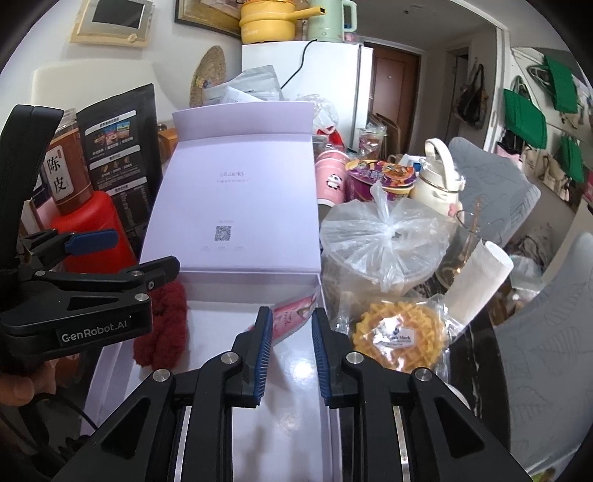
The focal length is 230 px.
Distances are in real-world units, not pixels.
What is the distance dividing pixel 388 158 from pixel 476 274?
0.56 meters

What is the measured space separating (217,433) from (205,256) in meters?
0.22

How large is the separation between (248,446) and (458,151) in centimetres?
86.9

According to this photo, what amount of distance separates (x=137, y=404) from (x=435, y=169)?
427 millimetres

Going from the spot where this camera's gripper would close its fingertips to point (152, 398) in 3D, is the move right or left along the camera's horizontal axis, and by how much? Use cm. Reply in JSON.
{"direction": "left", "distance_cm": 4.6}

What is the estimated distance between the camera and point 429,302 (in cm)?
21.1

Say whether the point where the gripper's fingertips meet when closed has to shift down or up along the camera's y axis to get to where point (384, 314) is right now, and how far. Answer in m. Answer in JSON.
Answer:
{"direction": "down", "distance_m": 0.025}

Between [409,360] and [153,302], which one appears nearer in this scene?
[409,360]

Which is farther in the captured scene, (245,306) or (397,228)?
(245,306)

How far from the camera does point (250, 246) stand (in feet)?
0.82

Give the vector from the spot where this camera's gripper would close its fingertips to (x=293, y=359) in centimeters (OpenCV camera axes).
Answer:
(0.1, 7.5, 9.3)

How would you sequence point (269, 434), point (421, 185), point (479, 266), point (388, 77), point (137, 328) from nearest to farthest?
point (137, 328) < point (269, 434) < point (479, 266) < point (421, 185) < point (388, 77)

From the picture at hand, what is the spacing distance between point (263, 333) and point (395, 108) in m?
3.87

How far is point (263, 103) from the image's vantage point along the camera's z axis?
11.12 inches

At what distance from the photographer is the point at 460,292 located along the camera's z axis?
216mm

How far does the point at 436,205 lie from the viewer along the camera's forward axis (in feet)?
1.04

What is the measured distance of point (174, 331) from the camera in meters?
0.19

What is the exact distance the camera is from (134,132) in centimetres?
22.7

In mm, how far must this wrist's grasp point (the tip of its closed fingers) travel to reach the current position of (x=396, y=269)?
129

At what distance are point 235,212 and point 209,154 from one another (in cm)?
11.8

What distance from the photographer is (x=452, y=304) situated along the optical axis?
0.23 meters

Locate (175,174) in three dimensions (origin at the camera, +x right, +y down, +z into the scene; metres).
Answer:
(-0.169, -0.116, 0.289)

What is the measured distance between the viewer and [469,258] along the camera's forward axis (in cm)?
20.4

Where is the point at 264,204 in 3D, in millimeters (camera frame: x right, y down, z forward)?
(-33, -59, 270)

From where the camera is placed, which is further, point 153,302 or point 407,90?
point 407,90

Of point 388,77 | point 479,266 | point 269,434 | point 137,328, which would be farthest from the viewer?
point 388,77

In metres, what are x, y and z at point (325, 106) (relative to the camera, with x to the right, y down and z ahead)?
(0.093, -0.403, 0.528)
